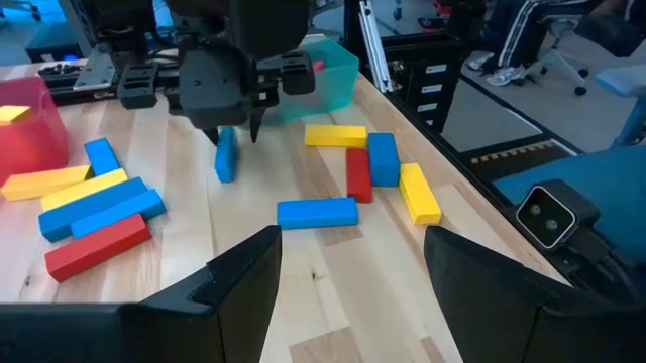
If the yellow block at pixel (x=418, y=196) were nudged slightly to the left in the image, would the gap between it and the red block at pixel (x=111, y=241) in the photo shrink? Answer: yes
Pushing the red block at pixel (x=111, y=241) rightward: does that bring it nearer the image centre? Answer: yes
